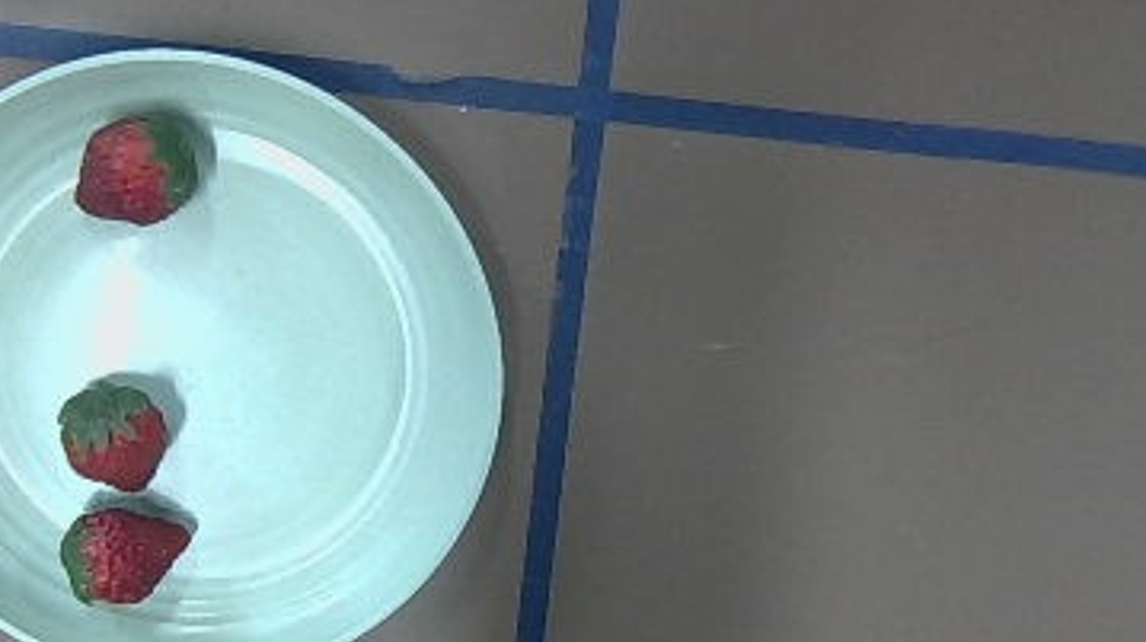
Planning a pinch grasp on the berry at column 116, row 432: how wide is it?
3.4 centimetres
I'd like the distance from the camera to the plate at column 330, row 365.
47.6 centimetres
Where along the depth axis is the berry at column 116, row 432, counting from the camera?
45.8 centimetres
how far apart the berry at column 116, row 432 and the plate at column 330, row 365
6.9 centimetres
